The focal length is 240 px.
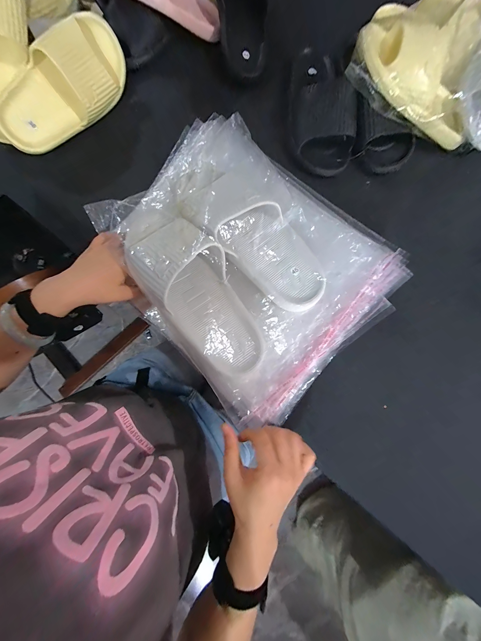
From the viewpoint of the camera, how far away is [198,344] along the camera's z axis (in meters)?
0.326

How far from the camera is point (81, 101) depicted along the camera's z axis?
414 millimetres

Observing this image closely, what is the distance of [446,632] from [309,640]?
672mm

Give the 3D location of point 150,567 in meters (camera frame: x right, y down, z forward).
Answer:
(-0.077, 0.211, 0.201)

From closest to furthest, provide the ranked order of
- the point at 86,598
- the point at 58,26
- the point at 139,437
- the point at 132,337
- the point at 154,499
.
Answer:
the point at 86,598
the point at 154,499
the point at 139,437
the point at 58,26
the point at 132,337

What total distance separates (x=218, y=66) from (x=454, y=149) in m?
0.478

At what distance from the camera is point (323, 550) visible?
0.840 metres

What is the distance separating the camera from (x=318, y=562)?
855 mm

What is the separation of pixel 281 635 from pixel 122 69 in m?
1.763

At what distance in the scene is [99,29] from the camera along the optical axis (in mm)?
375

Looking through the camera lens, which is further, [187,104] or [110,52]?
[187,104]

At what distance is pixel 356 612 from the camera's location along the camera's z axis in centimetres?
66.1

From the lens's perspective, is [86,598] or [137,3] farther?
[137,3]

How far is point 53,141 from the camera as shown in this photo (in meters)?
0.426

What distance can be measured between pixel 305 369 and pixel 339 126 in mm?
418

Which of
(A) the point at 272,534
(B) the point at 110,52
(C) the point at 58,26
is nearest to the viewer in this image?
(A) the point at 272,534

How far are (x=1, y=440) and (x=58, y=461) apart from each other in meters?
0.049

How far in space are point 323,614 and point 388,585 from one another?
535 millimetres

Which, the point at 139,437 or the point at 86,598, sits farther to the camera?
the point at 139,437

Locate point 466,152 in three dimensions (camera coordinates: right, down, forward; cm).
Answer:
(41.7, -30.9, 43.4)

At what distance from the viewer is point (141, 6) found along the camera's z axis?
1.449ft

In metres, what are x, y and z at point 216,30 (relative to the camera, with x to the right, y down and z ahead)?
(-0.046, -0.564, 0.459)

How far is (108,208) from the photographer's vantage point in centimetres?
34.4
